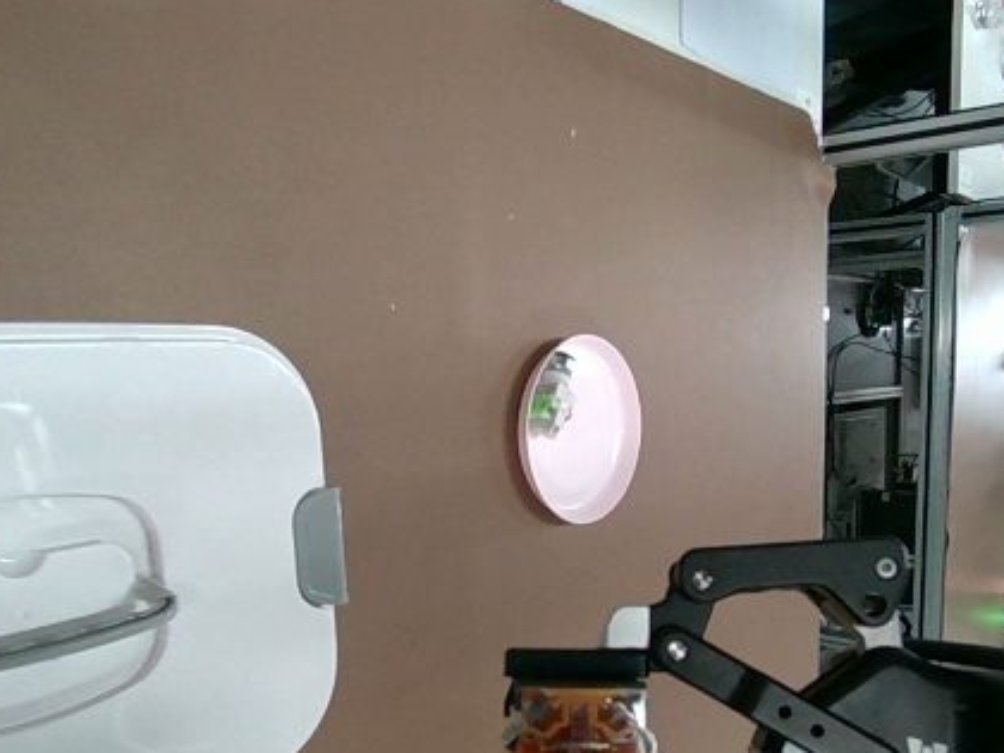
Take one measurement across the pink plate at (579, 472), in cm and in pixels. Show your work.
Actual size ~ 17.9 cm
Opposite edges: (579, 335), (579, 522)
Size in pixels = 522 - 335 = 187 px
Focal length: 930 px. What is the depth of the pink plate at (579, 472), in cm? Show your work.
Distance = focal length * actual size / size in pixels = 930 * 17.9 / 187 = 89.0 cm
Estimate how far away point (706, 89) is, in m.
1.061
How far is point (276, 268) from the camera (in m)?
0.643
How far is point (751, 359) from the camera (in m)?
1.185
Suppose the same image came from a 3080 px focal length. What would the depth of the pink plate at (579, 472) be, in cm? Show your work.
Distance = focal length * actual size / size in pixels = 3080 * 17.9 / 187 = 294.8 cm
